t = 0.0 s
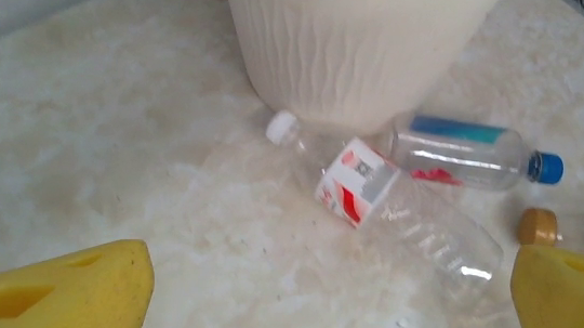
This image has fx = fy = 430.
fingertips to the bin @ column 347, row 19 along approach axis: 0.19 m.
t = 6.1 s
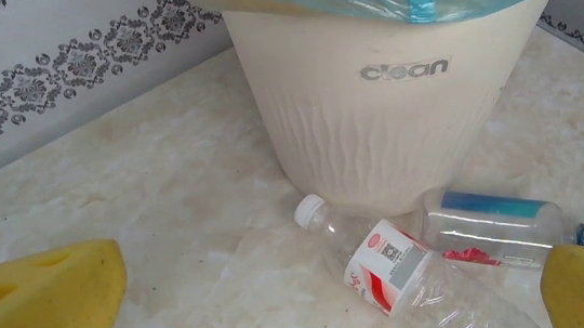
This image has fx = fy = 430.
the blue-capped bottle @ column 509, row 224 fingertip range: 0.32 m.
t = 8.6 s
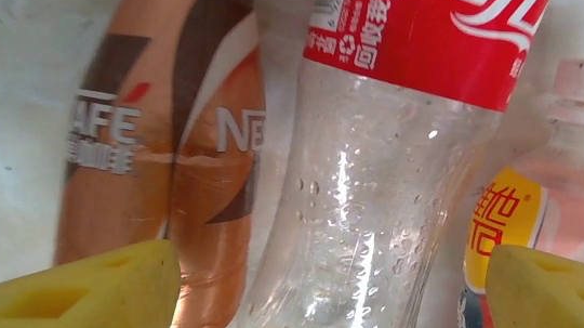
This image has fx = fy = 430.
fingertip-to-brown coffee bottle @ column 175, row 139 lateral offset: 0.04 m to the left.
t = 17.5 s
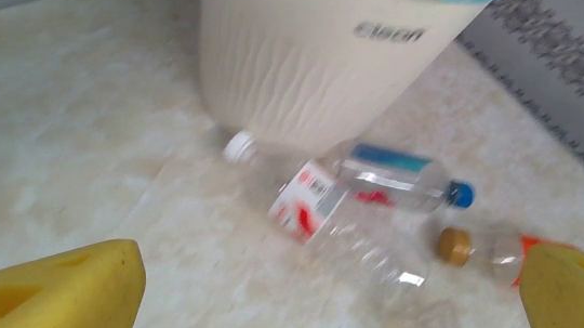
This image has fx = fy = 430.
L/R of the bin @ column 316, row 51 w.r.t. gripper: Left.
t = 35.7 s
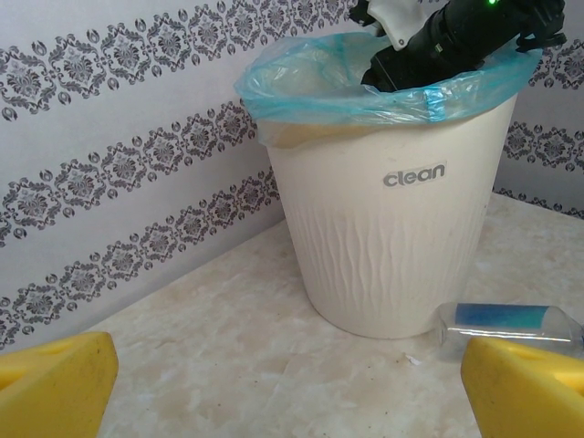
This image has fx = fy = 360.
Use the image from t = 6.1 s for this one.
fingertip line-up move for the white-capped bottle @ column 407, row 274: 0.06 m to the right, 0.19 m down.
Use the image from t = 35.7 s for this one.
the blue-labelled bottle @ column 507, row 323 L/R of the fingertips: Right.
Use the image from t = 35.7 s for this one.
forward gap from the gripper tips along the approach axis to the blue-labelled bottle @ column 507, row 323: 0.22 m.
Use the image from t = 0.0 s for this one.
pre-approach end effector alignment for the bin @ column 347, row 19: 0.01 m to the right, 0.01 m up.
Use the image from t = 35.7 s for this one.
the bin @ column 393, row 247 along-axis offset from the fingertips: 0.23 m.
